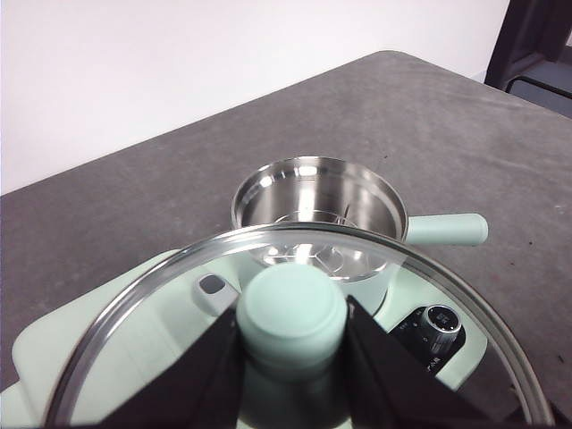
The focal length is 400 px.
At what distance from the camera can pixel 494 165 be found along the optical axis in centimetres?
65.5

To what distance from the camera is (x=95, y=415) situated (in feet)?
0.935

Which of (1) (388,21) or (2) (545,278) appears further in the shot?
(1) (388,21)

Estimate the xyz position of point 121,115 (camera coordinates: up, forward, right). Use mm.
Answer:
(154, 633, -265)

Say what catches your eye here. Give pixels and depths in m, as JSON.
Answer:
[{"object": "lid", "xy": [133, 358], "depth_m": 0.316}]

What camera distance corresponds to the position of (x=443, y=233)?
1.276ft

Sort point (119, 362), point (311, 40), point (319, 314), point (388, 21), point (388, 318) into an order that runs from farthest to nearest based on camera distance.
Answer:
1. point (388, 21)
2. point (311, 40)
3. point (388, 318)
4. point (119, 362)
5. point (319, 314)

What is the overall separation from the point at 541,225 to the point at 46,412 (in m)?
0.602

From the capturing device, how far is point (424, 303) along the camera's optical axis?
0.394 metres

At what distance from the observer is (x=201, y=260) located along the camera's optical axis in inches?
7.08

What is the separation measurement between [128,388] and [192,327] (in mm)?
63

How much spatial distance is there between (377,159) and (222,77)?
0.309 meters

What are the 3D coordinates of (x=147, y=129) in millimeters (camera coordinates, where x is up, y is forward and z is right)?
(142, 673, -241)

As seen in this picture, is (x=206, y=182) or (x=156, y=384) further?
(x=206, y=182)

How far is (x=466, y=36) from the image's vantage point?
121.3 cm

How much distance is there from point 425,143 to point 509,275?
283 millimetres

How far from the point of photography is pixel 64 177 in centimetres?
60.3

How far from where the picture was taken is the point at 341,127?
0.727m
